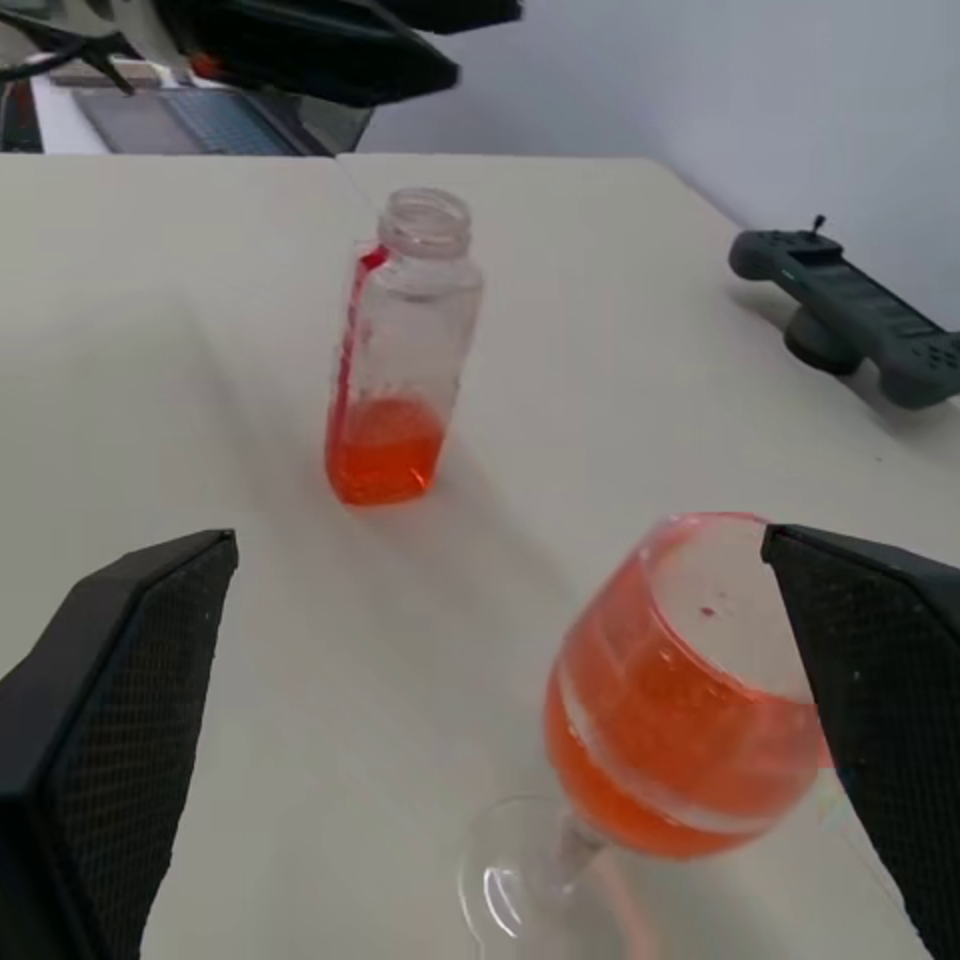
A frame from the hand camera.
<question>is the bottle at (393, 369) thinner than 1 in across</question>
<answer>no</answer>
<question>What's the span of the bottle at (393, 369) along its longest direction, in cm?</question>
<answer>My estimate is 15.6 cm.</answer>
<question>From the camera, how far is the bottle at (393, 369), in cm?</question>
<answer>The camera is 34.6 cm from the bottle at (393, 369).</answer>
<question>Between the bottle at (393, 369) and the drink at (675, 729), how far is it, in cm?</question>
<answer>Roughly 21.6 cm.</answer>
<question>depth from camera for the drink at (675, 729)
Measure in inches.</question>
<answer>Approximately 6.6 in.</answer>
